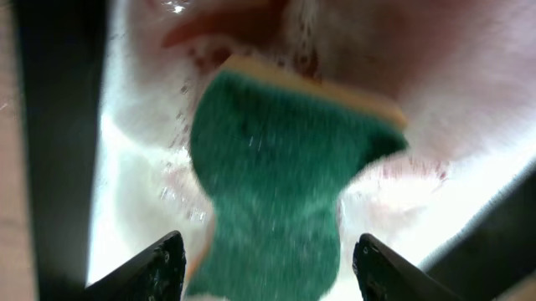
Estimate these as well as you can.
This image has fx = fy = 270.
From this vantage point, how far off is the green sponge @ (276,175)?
Approximately 4.5 inches.
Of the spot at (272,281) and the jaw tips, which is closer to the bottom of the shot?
The spot at (272,281) is nearer the bottom of the shot than the jaw tips.
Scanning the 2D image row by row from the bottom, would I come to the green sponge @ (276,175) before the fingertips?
No.
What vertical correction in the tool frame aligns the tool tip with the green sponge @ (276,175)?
Move 0.5 inches up.
